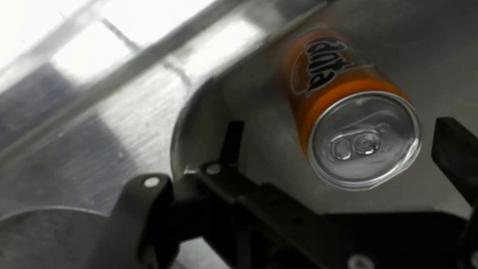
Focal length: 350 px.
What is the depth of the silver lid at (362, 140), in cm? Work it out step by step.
Physical span ≈ 5.2 cm
Endpoints: (311, 163), (416, 117)
Span in the image = √((416 - 311)² + (163 - 117)²) = 115 px
Depth = focal length · physical span / span in the image = 350 · 5.2 / 115 = 15.8 cm
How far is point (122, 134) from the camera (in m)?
0.131
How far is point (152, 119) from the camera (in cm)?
12.9
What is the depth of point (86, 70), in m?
0.116
